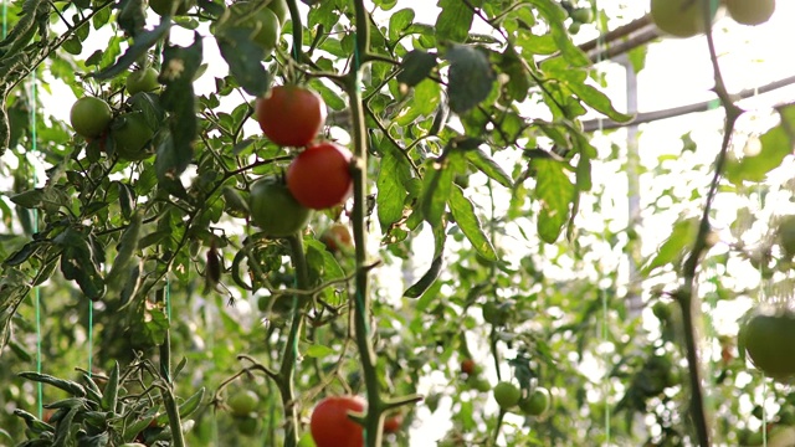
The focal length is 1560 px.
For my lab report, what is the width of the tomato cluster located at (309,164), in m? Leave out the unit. 0.10
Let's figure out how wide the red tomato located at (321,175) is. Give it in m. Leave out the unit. 0.07
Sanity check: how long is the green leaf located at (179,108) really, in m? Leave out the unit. 0.14
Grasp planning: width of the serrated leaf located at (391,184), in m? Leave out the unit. 0.03
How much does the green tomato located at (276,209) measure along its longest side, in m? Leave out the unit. 0.06
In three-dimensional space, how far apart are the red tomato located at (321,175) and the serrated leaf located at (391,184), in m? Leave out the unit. 0.43
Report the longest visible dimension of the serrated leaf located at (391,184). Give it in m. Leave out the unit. 0.11
